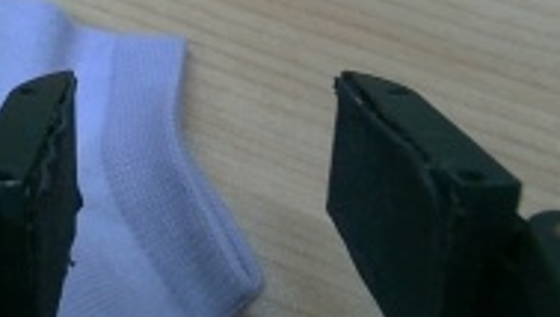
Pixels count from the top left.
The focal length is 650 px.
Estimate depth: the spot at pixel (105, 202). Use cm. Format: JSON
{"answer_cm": 13.2}
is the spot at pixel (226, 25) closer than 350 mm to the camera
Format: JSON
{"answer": true}
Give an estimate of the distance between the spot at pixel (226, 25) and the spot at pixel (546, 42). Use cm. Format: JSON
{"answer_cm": 7.5}
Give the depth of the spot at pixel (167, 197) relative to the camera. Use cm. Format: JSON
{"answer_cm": 13.1}
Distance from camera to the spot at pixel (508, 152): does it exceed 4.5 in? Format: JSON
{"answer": true}
